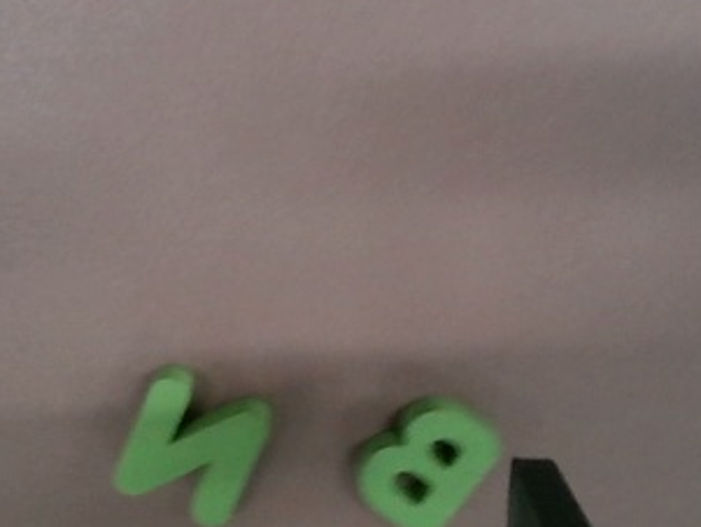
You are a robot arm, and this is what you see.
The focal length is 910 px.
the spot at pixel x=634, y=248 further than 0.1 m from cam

yep

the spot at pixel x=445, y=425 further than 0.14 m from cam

yep

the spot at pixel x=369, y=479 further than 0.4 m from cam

nope

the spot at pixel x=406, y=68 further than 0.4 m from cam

nope

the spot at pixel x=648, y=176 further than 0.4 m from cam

nope

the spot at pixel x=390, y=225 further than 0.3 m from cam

nope

